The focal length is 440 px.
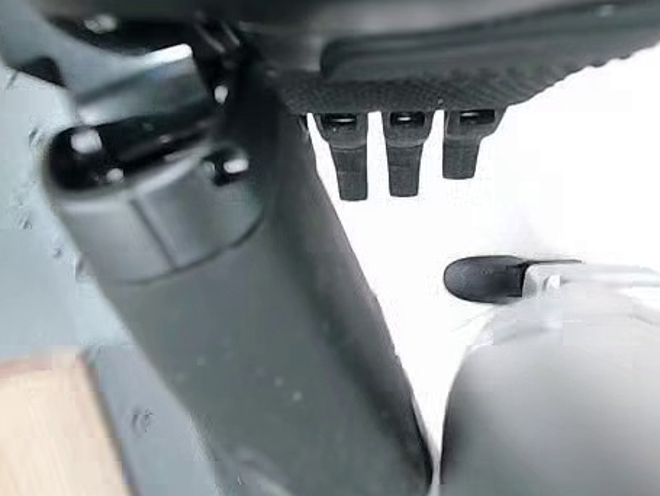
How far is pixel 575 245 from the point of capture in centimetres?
56.2

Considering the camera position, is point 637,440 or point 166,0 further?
point 637,440

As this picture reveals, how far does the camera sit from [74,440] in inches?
8.76

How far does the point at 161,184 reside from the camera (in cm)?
5.1

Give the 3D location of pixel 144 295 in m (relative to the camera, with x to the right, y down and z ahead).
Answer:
(-0.024, 0.006, 0.058)

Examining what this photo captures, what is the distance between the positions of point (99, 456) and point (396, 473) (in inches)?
7.25

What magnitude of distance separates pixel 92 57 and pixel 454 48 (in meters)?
0.047

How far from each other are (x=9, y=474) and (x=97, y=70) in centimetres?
25.6

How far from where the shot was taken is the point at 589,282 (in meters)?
0.185

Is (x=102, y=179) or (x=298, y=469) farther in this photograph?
(x=298, y=469)

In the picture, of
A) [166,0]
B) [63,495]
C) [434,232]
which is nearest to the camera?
[166,0]

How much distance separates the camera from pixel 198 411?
7.3 cm

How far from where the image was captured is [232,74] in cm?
5.7

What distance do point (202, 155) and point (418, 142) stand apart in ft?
0.287

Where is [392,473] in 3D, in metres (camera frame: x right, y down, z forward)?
(0.014, 0.051, 0.099)

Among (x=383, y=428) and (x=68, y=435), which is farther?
(x=68, y=435)

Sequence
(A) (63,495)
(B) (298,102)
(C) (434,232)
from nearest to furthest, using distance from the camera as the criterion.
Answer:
(B) (298,102)
(A) (63,495)
(C) (434,232)

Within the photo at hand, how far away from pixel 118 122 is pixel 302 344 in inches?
1.58

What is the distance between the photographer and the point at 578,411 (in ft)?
0.362

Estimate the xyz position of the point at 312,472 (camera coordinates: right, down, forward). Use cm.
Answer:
(-0.4, 4.5, 8.8)

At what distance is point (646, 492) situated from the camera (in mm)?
86

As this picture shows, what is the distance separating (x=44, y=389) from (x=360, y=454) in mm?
209

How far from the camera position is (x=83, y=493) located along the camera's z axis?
0.719 ft
